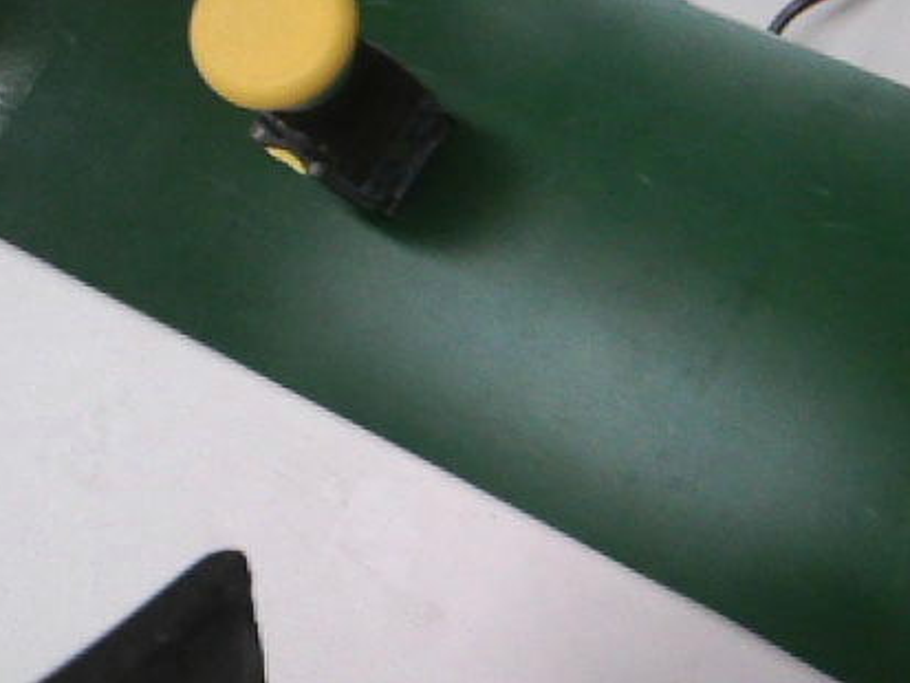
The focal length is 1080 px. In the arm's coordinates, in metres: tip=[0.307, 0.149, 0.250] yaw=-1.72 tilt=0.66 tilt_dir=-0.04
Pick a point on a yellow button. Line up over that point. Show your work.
Yellow button: pixel (274, 25)
Where the gripper would land: (683, 643)
Gap right in the picture ≈ -0.080 m
Gap up in the picture ≈ 0.132 m
Picture right, in the arm's axes = (cos(yaw), sin(yaw)) = (cos(-1.72), sin(-1.72)) = (-0.149, -0.989)
Picture up, in the arm's axes = (-sin(yaw), cos(yaw)) = (0.989, -0.149)
Move = gap right * picture right + gap up * picture up = -0.080 * (-0.149, -0.989) + 0.132 * (0.989, -0.149) = (0.142, 0.059) m
Target = tip + move = (0.307, 0.149) + (0.142, 0.059) = (0.449, 0.208) m
Length of the move = sqrt(0.142^2 + 0.059^2) = 0.154 m
Already lined up (within 0.02 m)? 0.154 >= 0.02, so no
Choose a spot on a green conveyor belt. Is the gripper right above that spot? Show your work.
Green conveyor belt: pixel (734, 305)
Where the gripper would land: (683, 643)
Gap right in the picture ≈ 0.020 m
Gap up in the picture ≈ 0.085 m
Picture right, in the arm's axes = (cos(yaw), sin(yaw)) = (cos(-1.72), sin(-1.72)) = (-0.149, -0.989)
Picture up, in the arm's axes = (-sin(yaw), cos(yaw)) = (0.989, -0.149)
Move = gap right * picture right + gap up * picture up = 0.020 * (-0.149, -0.989) + 0.085 * (0.989, -0.149) = (0.081, -0.032) m
Target = tip + move = (0.307, 0.149) + (0.081, -0.032) = (0.388, 0.117) m
Length of the move = sqrt(0.081^2 + (-0.032)^2) = 0.087 m
Lined up (within 0.02 m)? 0.087 >= 0.02, so no
